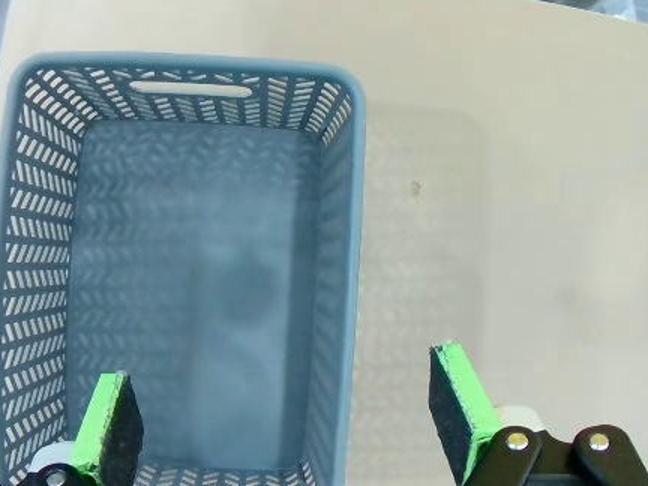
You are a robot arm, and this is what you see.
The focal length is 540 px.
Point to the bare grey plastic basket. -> (41, 296)
